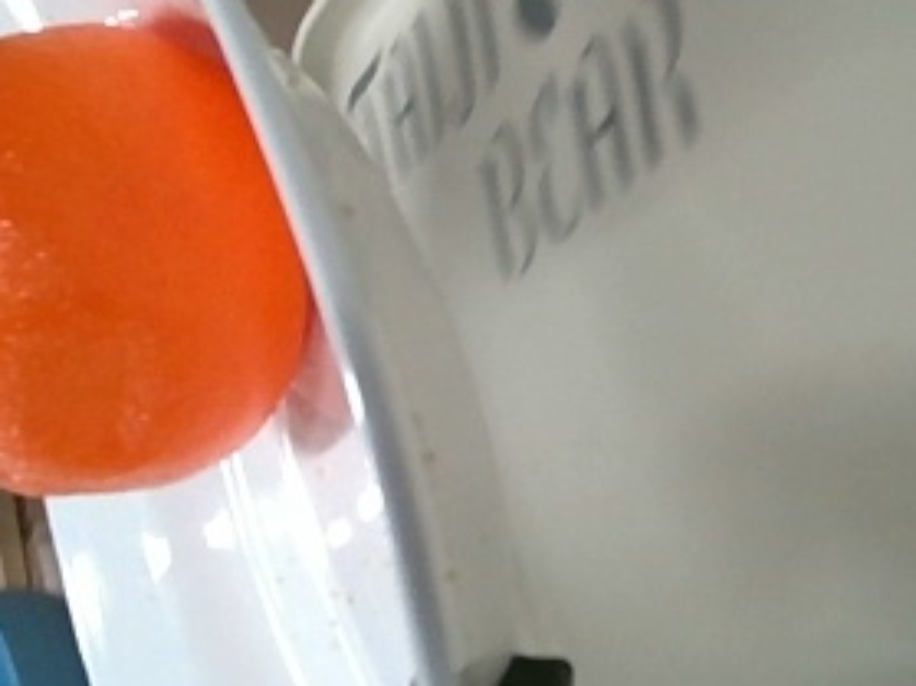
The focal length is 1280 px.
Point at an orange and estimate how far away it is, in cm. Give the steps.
Location: (96, 293)
Opposite edges: (42, 34), (136, 487)
Apparent size = sqrt((136 - 42)^2 + (487 - 34)^2) = 463 px
Physical size: about 6.4 cm
Distance from the camera = focal length * physical size / apparent size = 1280 * 6.4 / 463 = 17.7 cm
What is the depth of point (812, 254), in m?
0.212
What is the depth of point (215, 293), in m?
0.174
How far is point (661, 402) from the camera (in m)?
0.253
